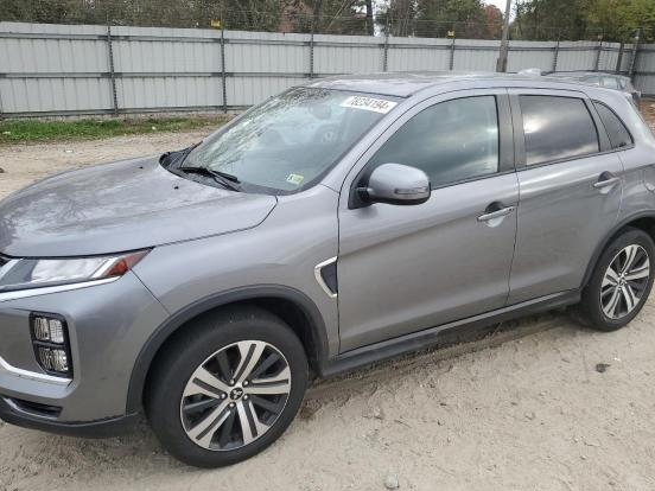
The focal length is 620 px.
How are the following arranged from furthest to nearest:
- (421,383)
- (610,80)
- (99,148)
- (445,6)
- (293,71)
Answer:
(445,6) > (293,71) > (610,80) > (99,148) > (421,383)

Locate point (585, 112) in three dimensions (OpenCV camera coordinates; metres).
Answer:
(1.63, -0.84, 3.93)

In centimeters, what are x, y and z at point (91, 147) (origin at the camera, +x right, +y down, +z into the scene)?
(-481, -200, 1264)

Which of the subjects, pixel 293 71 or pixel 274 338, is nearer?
pixel 274 338

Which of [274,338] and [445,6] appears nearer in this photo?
[274,338]

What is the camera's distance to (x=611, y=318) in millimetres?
4233

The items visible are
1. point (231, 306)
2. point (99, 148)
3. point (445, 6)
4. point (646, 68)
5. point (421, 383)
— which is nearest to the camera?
point (231, 306)

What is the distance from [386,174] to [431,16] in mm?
36822

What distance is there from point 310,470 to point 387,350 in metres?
0.71

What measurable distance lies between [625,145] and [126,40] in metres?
14.4

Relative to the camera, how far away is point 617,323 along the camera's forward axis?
4.28 metres

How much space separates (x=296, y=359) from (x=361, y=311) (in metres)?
0.40

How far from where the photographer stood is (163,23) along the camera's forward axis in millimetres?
19194

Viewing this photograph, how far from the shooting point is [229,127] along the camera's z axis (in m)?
3.91

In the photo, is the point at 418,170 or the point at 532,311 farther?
the point at 532,311

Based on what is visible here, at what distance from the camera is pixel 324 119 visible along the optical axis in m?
3.38

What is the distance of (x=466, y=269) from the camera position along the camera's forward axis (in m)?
3.33

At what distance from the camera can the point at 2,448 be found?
2976mm

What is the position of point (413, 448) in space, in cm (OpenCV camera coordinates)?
(42, 99, 303)

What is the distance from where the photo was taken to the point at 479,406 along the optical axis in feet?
11.2

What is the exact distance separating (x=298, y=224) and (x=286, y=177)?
0.39m

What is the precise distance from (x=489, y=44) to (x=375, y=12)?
15112mm

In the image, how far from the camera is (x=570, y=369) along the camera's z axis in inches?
150
